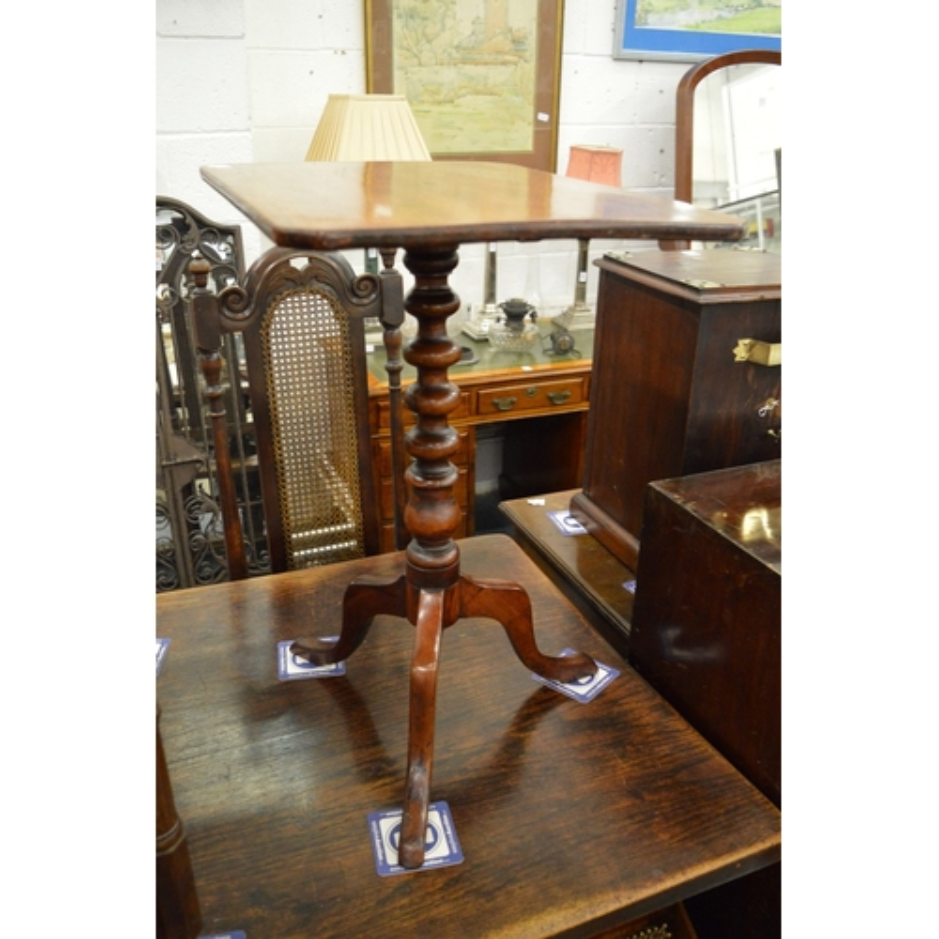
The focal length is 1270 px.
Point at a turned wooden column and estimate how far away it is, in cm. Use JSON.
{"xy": [431, 423], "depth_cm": 145.8}
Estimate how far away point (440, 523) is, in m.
1.48
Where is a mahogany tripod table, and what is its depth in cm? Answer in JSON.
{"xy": [432, 444], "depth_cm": 145.9}
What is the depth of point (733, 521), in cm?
154.3
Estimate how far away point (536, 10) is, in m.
3.08
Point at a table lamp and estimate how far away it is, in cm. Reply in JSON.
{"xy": [592, 173], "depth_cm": 302.8}
